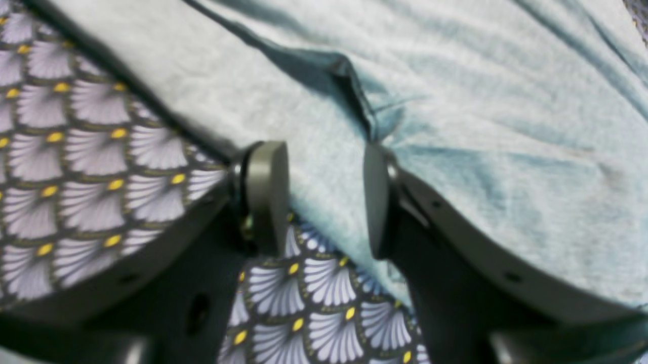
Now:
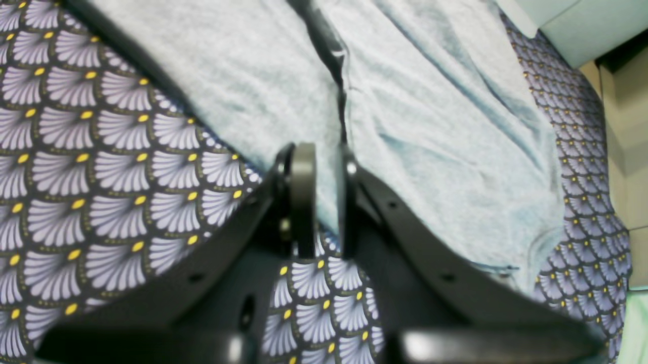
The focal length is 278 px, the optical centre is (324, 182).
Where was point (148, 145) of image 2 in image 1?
[127, 169]
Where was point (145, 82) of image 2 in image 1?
[124, 88]
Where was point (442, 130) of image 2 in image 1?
[535, 104]
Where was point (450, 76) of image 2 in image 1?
[549, 21]
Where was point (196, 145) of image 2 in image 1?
[186, 163]
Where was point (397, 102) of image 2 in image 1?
[463, 71]
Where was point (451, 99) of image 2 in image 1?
[550, 55]
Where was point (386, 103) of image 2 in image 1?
[446, 74]
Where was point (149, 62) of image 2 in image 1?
[124, 64]
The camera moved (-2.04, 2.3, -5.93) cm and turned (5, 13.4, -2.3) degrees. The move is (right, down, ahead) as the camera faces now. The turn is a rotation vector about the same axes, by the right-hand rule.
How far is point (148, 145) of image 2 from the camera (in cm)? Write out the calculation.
In image 1: (127, 169)
Lens distortion: small
With the camera's turn undone = (127, 169) rotated by (-5, -13.4, 2.3) degrees = (8, 182)
Parallax in x = 8 − 148 = -140 px
Pixels from centre = 8 − 324 = -316 px
Depth = (focal length × move right − pixels from centre × move ahead) ÷ parallax = (278 × (-2.04) − (-316) × (-5.93)) ÷ (-140) = (-567.12 − 1873.88) ÷ (-140) = -2441 ÷ (-140) = 17.4 cm
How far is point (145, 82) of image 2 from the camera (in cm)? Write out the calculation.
In image 1: (124, 88)
Lens distortion: small
With the camera's turn undone = (124, 88) rotated by (-5, -13.4, 2.3) degrees = (17, 85)
Parallax in x = 17 − 145 = -128 px
Pixels from centre = 17 − 324 = -307 px
Depth = (focal length × move right − pixels from centre × move ahead) ÷ parallax = (278 × (-2.04) − (-307) × (-5.93)) ÷ (-128) = (-567.12 − 1820.51) ÷ (-128) = -2387.63 ÷ (-128) = 18.7 cm
